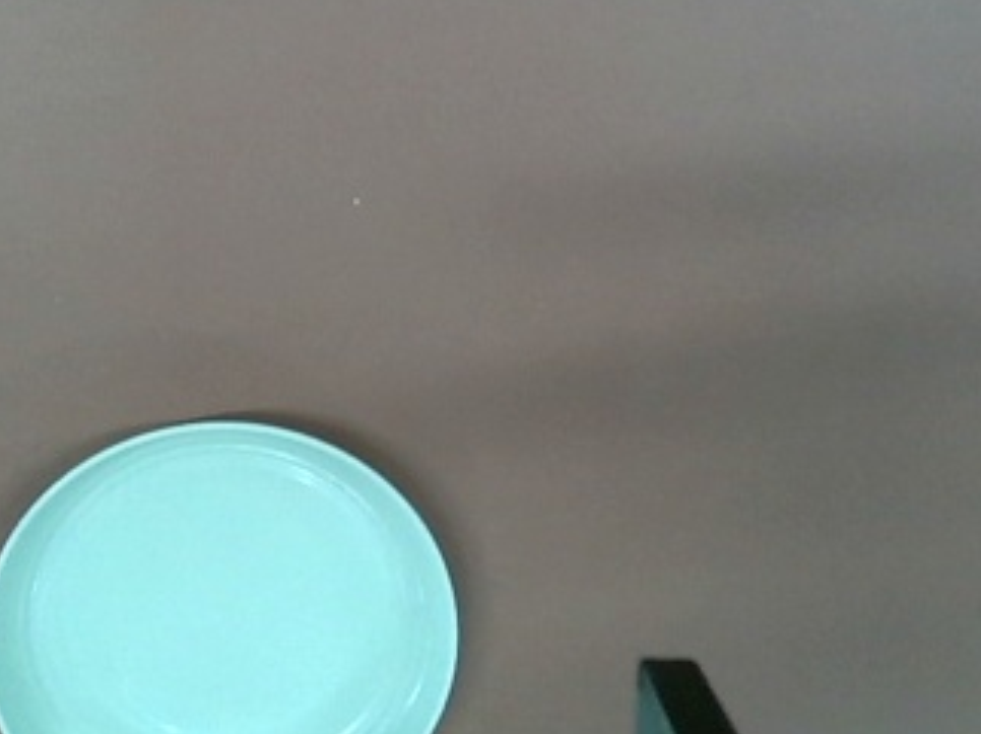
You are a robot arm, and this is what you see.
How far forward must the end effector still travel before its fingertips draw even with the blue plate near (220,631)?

Around 13.1 in to go.

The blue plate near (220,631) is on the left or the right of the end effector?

It's left for the blue plate near (220,631).

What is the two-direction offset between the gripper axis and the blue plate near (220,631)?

It's 2.1 in to the left and 5.7 in down.

